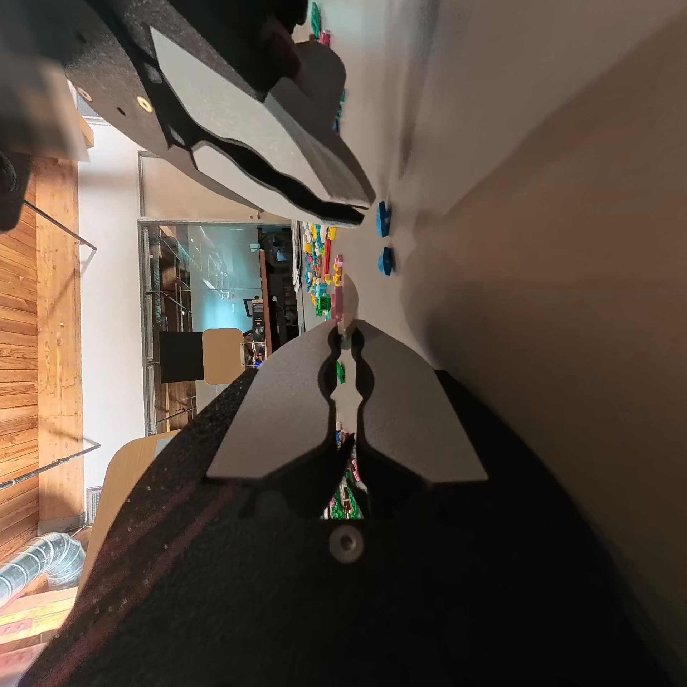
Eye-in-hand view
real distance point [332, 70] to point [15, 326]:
4.52m
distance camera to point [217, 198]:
4.07m
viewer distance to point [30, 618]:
2.11m
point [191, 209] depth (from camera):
3.99m
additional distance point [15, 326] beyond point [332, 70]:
2.92m
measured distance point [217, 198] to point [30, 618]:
4.54m
